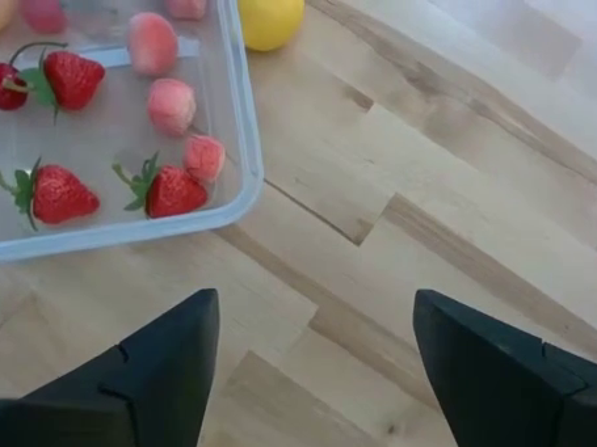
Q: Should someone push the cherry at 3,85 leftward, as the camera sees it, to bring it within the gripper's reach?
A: no
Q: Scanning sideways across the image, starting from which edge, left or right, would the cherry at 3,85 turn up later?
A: right
